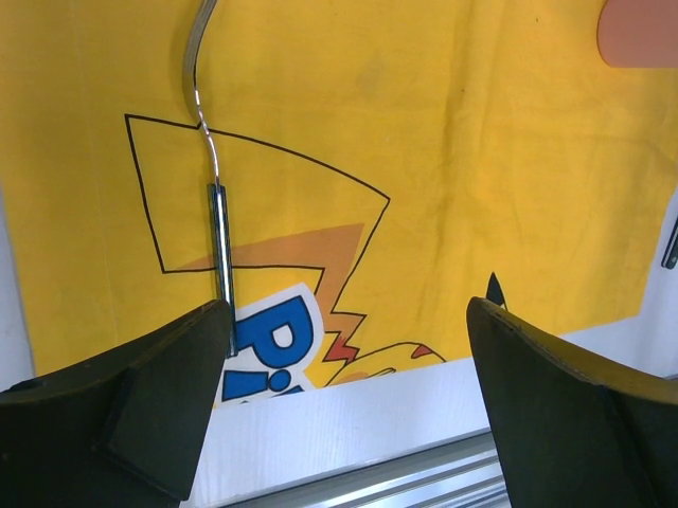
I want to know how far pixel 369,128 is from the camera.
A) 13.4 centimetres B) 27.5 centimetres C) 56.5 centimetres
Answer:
B)
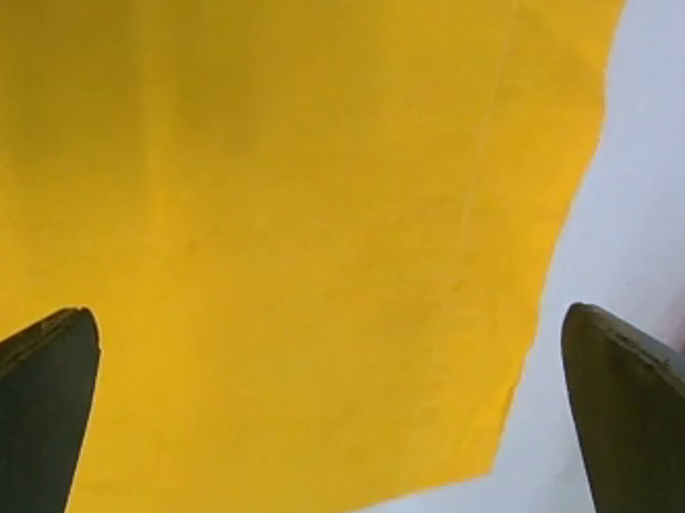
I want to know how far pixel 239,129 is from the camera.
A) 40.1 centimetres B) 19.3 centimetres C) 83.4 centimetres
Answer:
B)
